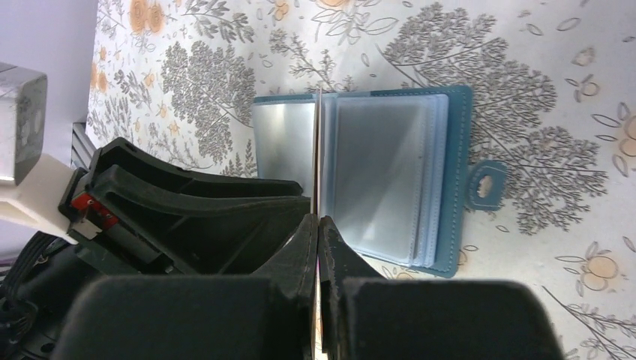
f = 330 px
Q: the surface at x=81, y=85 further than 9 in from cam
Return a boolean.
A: True
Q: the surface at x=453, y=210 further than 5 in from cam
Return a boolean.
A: True
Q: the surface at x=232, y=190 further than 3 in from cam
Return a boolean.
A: True
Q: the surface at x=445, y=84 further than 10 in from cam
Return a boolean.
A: False
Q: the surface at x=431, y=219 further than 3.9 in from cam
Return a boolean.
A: True
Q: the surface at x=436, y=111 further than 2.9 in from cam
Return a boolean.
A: True
